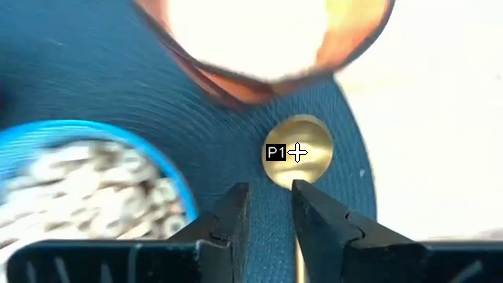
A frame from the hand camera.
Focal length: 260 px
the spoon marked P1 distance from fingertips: 7.6 cm
